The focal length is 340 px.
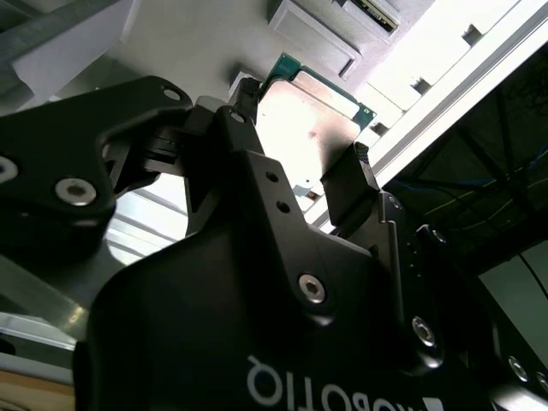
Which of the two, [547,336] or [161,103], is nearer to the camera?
[161,103]

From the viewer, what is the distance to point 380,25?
0.593 ft

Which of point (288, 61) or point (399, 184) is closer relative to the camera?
point (288, 61)

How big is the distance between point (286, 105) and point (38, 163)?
0.095 m

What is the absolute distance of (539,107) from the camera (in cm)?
111.7

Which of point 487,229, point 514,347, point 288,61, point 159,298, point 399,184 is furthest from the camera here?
point 487,229

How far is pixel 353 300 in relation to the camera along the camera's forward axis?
8.3 centimetres

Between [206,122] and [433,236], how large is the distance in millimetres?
90

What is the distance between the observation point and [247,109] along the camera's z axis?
0.126m

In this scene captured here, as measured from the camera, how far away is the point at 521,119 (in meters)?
1.143

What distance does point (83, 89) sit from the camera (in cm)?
22.6

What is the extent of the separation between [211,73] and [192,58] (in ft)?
0.047

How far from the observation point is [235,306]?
67mm

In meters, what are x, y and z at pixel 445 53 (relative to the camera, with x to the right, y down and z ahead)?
(0.114, -0.099, 0.220)

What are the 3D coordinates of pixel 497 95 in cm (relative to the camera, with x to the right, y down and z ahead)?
(64.6, -31.2, 96.0)

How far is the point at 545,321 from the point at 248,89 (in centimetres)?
127.7

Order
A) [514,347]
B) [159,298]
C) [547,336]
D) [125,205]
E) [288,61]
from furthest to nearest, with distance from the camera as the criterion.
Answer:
[547,336] → [125,205] → [288,61] → [514,347] → [159,298]

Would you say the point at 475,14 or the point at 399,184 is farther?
the point at 399,184

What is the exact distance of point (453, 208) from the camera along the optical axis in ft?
4.536

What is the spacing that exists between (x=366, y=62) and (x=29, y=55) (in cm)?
18.0

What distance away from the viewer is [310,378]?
63mm

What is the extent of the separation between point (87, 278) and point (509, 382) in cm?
10.0

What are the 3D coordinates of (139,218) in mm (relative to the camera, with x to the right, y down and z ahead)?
(-123, 13, 314)
